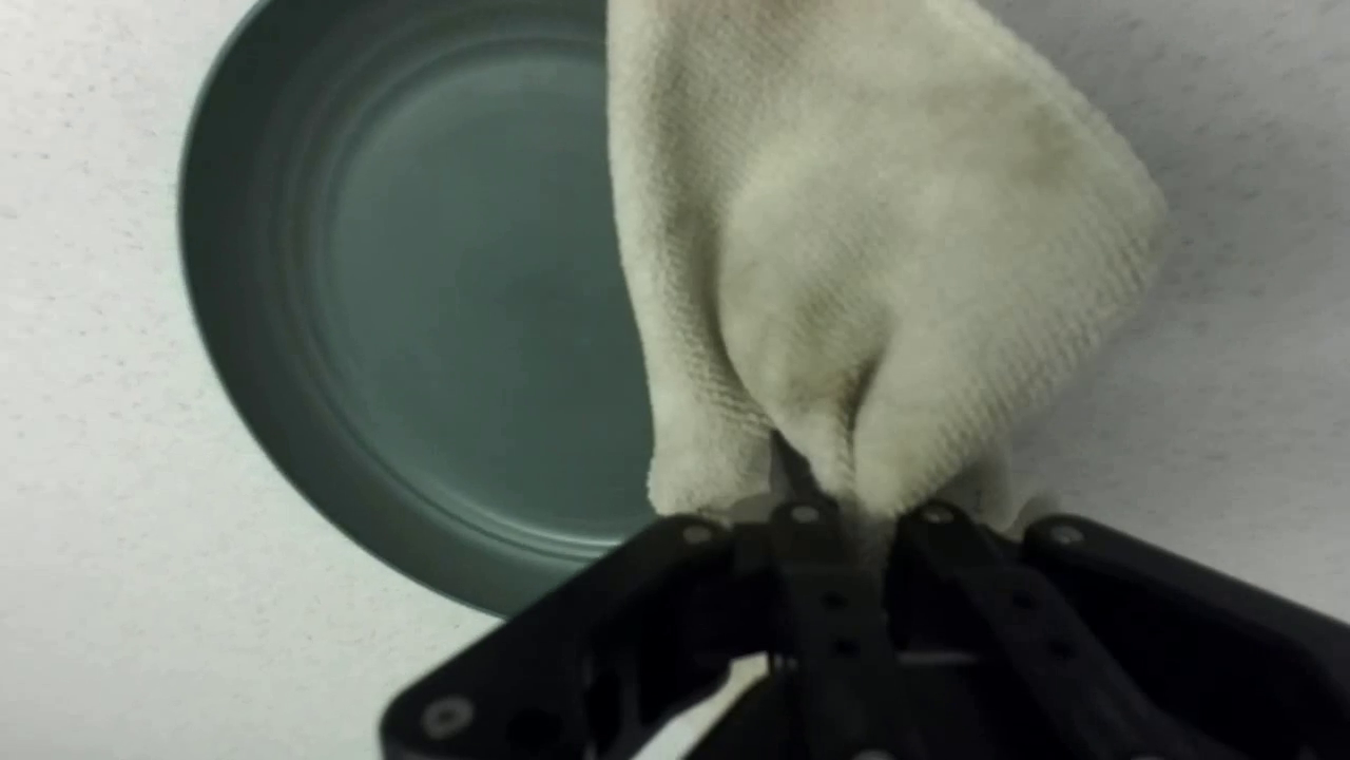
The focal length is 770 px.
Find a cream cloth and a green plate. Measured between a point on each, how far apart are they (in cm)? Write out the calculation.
Cream cloth: pixel (898, 211), depth ≈ 15.1 cm
Green plate: pixel (475, 265), depth ≈ 27.9 cm
Gap across the image ≈ 11.6 cm
Depth gap = 27.9 − 15.1 = 12.8 cm
Total distance = √(gap across the image² + depth gap²) = √(11.6² + 12.8²) = 17.3 cm
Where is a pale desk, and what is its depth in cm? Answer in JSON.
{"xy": [94, 602], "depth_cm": 42.3}
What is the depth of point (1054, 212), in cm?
13.6
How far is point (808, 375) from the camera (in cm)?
15.3
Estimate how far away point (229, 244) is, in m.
0.272
